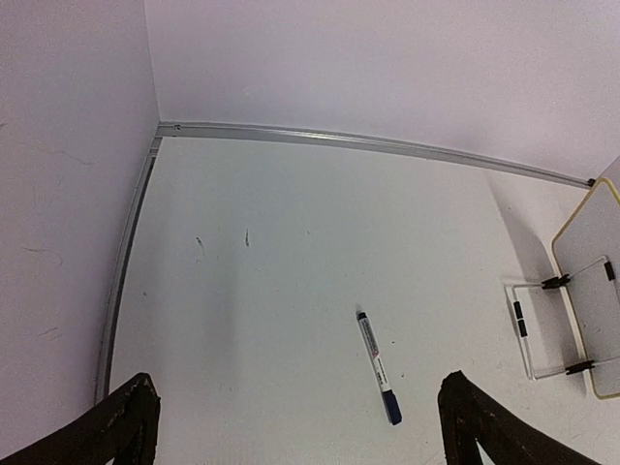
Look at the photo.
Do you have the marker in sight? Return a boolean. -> True
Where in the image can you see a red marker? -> No red marker in view.
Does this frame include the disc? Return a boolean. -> False
